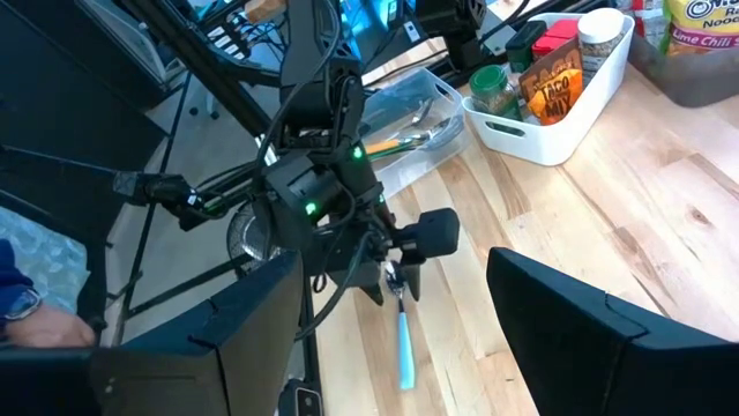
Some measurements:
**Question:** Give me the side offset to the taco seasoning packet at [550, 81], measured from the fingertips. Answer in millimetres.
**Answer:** 201 mm right

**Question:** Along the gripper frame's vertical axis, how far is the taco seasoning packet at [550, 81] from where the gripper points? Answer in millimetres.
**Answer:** 38 mm up

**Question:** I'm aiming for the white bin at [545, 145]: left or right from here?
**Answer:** right

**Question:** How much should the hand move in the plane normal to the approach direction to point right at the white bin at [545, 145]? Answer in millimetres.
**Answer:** 201 mm right / 34 mm down

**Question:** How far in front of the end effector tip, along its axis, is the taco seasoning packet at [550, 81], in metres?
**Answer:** 0.361 m

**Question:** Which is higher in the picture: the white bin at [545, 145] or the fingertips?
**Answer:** the white bin at [545, 145]

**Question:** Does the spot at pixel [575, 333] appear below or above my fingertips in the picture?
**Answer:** below

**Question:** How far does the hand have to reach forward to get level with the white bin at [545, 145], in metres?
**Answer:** 0.347 m

